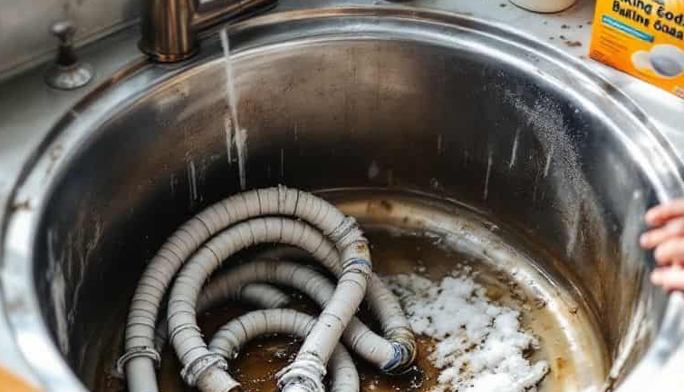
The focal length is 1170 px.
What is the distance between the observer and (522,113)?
4.56 ft

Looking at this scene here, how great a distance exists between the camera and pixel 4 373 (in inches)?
37.6

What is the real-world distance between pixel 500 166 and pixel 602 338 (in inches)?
9.8

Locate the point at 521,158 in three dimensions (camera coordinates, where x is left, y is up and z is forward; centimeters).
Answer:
(-22, 5, 142)

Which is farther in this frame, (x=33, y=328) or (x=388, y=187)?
(x=388, y=187)

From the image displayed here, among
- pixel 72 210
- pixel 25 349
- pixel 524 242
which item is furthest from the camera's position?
pixel 524 242

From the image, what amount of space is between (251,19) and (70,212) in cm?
32

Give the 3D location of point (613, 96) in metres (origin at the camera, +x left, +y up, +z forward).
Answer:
(-0.30, 0.11, 1.31)

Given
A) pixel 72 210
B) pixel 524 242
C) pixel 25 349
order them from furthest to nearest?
pixel 524 242 > pixel 72 210 > pixel 25 349

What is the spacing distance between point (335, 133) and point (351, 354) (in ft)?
0.95

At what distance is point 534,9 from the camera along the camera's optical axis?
4.64 ft

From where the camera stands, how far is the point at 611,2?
1297mm

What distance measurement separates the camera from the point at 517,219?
147cm

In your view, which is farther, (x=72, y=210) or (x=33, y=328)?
(x=72, y=210)

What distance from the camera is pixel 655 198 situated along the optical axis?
123cm

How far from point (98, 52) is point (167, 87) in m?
0.09

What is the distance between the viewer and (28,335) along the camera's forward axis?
1.02 meters

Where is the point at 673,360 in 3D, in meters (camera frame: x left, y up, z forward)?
(-0.29, -0.15, 1.03)

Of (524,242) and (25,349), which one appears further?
(524,242)

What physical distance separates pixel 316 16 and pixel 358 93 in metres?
0.11

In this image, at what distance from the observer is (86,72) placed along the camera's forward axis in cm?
128

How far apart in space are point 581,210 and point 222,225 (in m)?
0.42

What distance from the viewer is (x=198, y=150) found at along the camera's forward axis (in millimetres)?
1386
